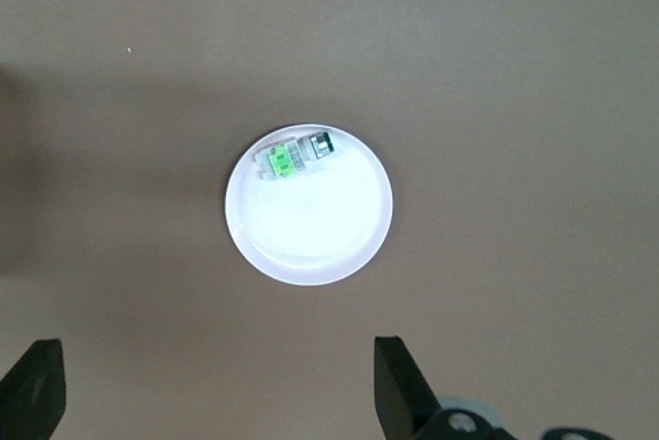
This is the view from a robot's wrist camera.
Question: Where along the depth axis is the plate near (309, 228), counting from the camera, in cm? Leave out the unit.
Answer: 60.5

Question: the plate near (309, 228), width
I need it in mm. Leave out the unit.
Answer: 187

